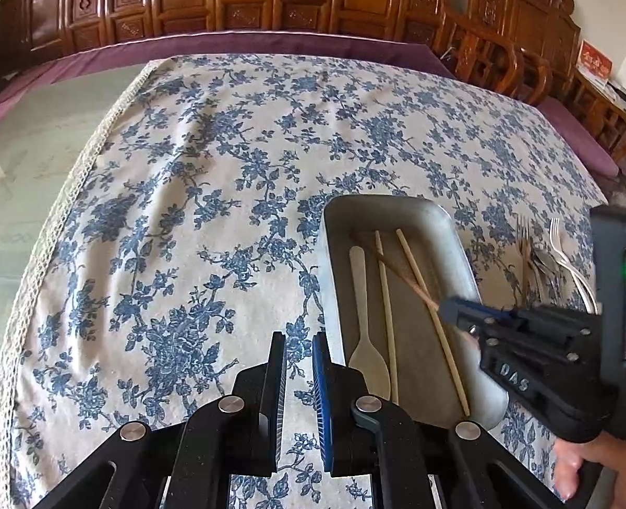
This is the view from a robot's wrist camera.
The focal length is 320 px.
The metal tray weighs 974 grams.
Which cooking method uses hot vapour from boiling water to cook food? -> Steaming
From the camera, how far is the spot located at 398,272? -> 0.297 m
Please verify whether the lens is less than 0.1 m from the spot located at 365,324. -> Nope
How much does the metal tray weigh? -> The metal tray weighs 974 grams.
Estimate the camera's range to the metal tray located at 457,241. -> 0.267 m
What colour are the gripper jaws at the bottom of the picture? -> Mostly black
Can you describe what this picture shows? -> Black gripper jaws reach over a table with a blue floral cloth, where a grey metal tray holds a pale spoon and sticks, while a hand-held device reaches in from the right near some forks.
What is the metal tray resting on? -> A floral tablecloth
